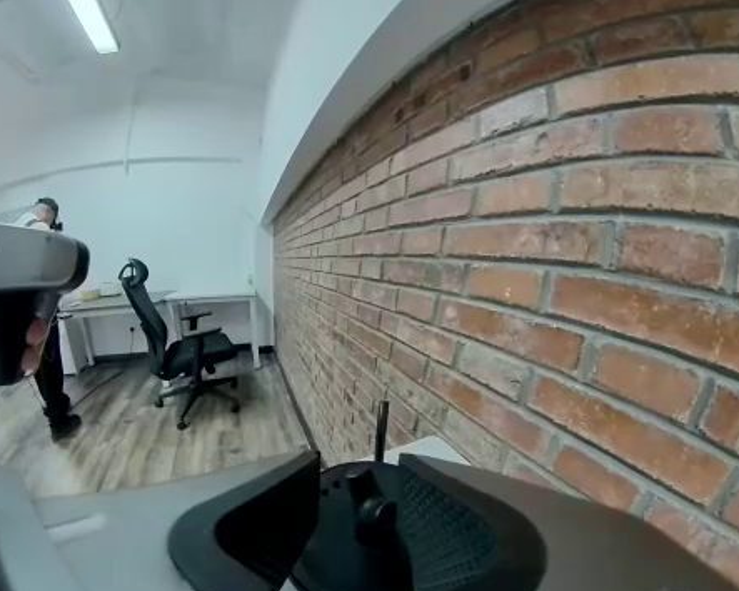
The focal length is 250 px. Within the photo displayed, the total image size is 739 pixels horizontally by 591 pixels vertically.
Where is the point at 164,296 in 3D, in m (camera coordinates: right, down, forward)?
(-1.850, -0.053, 1.904)

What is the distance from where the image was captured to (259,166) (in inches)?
98.53

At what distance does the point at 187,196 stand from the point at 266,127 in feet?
3.415

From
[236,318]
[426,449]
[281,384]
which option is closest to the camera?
[426,449]

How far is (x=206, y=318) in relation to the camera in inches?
87.42

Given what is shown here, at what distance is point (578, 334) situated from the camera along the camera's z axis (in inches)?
8.56

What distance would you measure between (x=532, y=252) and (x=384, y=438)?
0.864 feet

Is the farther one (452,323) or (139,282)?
(139,282)

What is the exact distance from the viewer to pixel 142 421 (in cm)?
120.2

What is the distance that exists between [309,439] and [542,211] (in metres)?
1.473

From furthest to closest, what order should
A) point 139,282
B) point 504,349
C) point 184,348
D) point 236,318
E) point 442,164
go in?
point 236,318 → point 184,348 → point 139,282 → point 442,164 → point 504,349

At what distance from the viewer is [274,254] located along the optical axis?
94.77 inches

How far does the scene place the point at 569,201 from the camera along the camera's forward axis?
22.8cm

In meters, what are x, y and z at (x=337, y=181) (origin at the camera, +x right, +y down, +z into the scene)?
(-0.105, -0.391, 0.836)

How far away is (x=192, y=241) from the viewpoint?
88.97 inches

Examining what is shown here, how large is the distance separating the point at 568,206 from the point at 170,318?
262.6 cm

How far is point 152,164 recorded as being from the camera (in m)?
2.011

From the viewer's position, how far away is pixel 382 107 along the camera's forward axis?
0.567 meters

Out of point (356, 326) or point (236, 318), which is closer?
point (356, 326)

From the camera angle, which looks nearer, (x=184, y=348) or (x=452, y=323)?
(x=452, y=323)

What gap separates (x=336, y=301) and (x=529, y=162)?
2.243 feet

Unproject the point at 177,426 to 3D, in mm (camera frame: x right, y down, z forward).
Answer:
(-1222, 788, 1206)

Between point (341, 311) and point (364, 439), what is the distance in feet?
1.339
